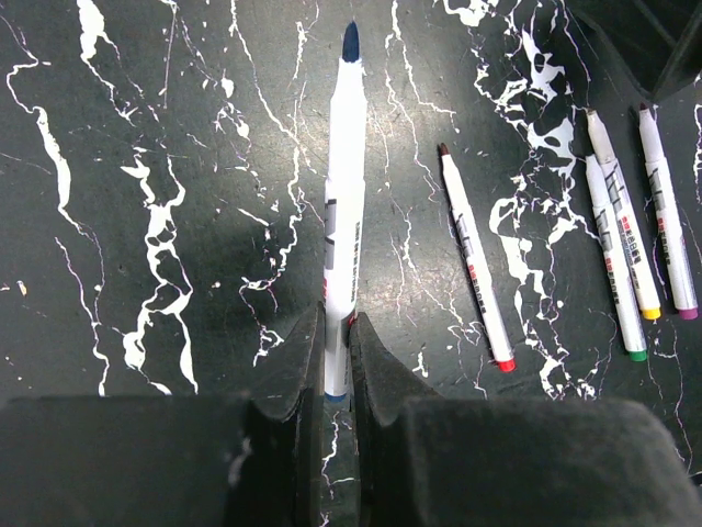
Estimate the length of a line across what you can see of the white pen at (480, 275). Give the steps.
Real span: about 13.5 cm
Edges: (442, 144), (508, 371)
Span in pixels = sqrt((508 - 442)^2 + (371 - 144)^2) = 236 px
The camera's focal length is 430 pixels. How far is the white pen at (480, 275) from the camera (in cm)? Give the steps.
Distance from the camera = focal length * real span / span in pixels = 430 * 13.5 / 236 = 24.6 cm
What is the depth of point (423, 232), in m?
0.238
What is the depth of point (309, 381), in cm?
9.6
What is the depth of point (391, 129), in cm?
22.7
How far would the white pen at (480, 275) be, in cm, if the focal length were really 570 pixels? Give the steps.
Distance from the camera = focal length * real span / span in pixels = 570 * 13.5 / 236 = 32.6 cm
